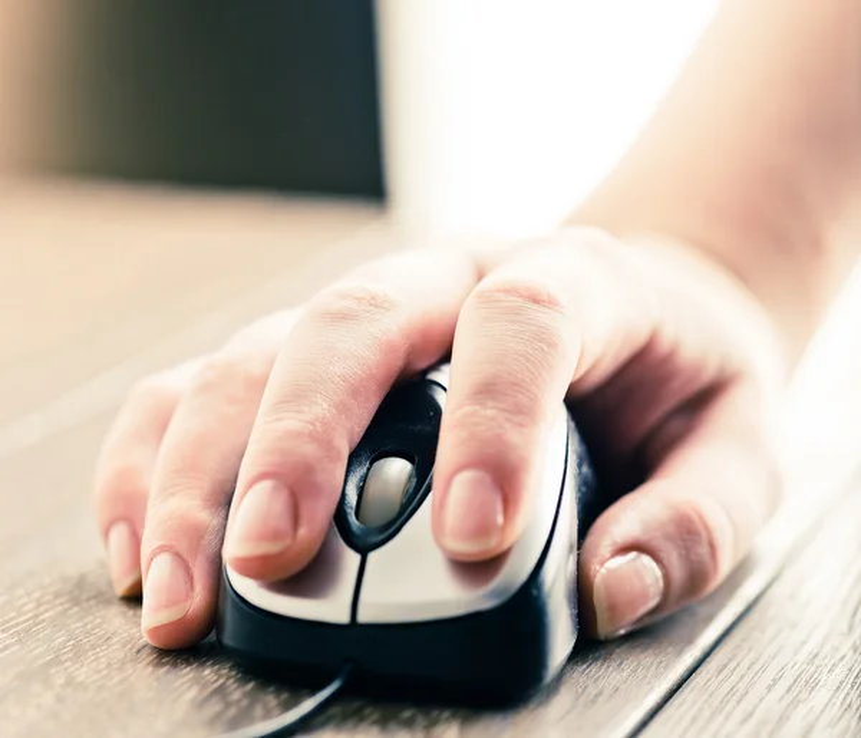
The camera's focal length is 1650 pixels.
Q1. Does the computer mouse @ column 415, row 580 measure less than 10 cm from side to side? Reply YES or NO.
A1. YES

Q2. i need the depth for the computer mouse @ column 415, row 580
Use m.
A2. 0.257 m

